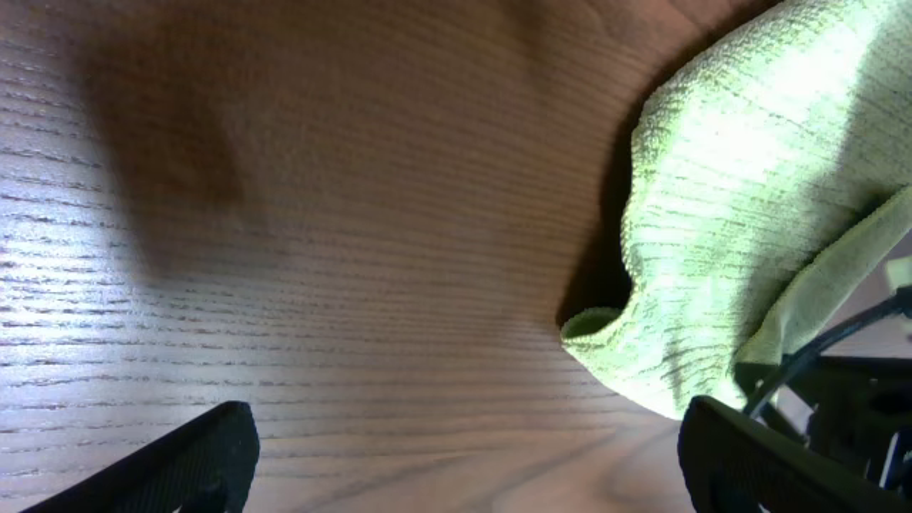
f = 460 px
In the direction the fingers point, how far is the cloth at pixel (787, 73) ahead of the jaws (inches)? 5.5 in
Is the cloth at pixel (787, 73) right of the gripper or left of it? Right
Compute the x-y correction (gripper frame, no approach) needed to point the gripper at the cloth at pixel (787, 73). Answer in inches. Right 5.5 in and up 2.2 in
